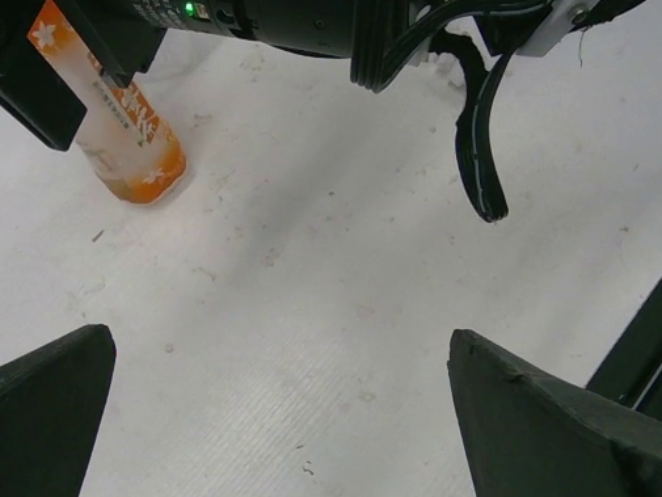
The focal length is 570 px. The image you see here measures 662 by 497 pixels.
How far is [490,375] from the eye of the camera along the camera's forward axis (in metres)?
0.12

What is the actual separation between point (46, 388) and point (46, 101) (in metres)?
0.15

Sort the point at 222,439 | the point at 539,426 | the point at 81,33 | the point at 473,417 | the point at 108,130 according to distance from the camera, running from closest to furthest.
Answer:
the point at 539,426 → the point at 473,417 → the point at 81,33 → the point at 108,130 → the point at 222,439

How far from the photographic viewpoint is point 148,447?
37.9 cm

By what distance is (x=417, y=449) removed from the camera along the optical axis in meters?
0.37

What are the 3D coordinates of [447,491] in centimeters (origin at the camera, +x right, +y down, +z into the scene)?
(7.5, 15.7, 36.4)

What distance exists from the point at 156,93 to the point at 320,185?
0.17 metres

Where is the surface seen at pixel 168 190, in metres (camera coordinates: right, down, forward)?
(-0.128, -0.045, 0.440)

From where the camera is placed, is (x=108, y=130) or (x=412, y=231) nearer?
(x=108, y=130)

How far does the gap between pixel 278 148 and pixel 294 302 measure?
0.413 ft

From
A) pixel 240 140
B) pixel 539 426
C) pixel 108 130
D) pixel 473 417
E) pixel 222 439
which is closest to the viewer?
pixel 539 426

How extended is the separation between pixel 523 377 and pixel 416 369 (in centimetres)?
29.1

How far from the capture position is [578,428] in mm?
83

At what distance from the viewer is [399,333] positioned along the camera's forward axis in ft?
1.31

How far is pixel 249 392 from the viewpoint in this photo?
390 millimetres

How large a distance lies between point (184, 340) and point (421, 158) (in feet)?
0.74

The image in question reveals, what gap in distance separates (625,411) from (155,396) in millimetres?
355

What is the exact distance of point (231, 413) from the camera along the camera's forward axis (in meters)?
0.39

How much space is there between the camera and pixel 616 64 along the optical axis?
1.513ft

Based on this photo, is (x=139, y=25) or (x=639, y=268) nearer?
(x=139, y=25)

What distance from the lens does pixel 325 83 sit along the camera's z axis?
469mm

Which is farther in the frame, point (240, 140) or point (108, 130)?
point (240, 140)

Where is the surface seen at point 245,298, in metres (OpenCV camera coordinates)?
(-0.063, 0.037, 0.413)
